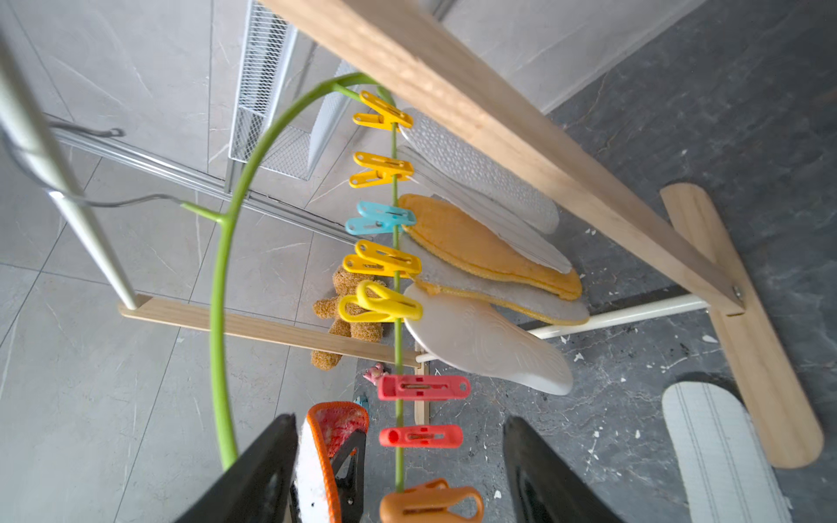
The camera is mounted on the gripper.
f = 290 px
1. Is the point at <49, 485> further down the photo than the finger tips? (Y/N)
Y
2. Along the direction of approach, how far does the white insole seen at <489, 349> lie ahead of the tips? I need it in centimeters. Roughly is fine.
12cm
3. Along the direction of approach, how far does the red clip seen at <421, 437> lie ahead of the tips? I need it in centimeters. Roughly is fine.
5cm
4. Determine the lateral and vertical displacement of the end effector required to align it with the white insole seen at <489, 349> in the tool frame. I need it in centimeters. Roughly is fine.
right 7cm, then down 7cm
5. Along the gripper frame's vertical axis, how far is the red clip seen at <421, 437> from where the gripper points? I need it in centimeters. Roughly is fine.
down 8cm
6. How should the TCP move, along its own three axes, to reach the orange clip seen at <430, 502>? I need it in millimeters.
right 15mm, then down 94mm, then forward 26mm
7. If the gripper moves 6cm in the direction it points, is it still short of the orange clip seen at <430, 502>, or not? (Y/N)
N
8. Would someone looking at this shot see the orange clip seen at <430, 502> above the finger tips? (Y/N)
N
